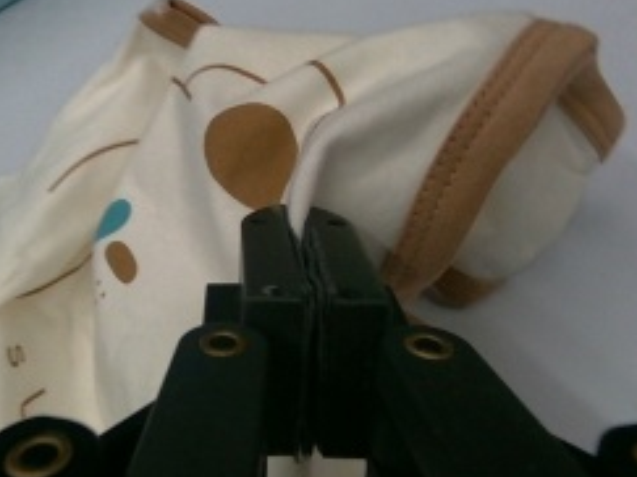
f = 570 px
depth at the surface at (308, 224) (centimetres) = 9.7
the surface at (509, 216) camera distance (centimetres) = 13.5
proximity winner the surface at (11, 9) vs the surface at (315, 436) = surface at (315, 436)
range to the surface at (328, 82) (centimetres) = 11.5
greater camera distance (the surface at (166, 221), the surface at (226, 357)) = surface at (166, 221)
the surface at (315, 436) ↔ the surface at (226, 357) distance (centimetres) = 2.2
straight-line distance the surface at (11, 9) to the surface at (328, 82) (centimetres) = 23.1
